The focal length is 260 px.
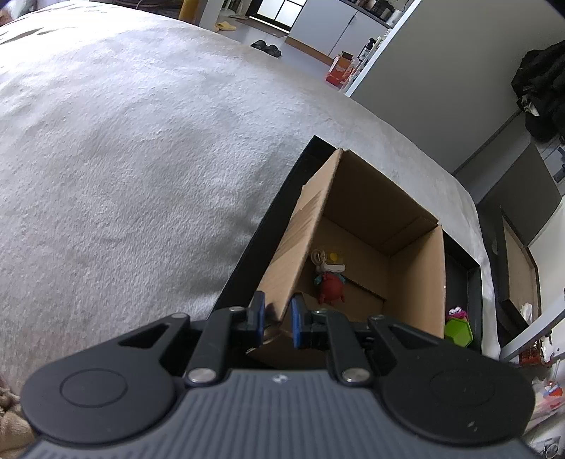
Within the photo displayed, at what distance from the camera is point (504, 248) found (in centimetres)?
52.7

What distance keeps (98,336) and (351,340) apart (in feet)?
0.631

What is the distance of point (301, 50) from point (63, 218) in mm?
2684

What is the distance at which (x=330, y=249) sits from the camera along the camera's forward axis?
0.275 m

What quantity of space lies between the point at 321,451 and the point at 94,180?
0.290 m

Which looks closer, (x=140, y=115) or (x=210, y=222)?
(x=210, y=222)

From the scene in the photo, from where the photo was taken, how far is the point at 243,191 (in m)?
0.287

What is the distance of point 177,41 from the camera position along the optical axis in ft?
1.526

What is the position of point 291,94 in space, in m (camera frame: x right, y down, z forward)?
(0.026, -0.295, 0.498)

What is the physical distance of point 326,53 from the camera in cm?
209.1

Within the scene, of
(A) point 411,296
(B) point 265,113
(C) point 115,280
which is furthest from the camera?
(B) point 265,113

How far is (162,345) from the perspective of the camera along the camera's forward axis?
68 mm

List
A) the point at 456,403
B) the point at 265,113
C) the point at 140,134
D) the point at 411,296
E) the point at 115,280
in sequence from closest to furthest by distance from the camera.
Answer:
1. the point at 456,403
2. the point at 115,280
3. the point at 411,296
4. the point at 140,134
5. the point at 265,113

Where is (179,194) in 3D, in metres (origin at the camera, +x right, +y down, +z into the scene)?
(-0.102, -0.042, 0.253)

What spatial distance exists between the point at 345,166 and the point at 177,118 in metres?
0.232

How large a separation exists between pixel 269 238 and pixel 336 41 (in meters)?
2.574

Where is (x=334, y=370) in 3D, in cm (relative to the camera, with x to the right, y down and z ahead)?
(1.5, 3.5, 6.1)

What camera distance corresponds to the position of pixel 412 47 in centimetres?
101.5

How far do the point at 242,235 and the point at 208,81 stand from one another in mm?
326

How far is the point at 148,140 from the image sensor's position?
273 millimetres

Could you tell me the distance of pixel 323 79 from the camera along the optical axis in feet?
6.008

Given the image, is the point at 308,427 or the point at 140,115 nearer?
the point at 308,427

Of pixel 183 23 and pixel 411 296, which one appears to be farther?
pixel 183 23
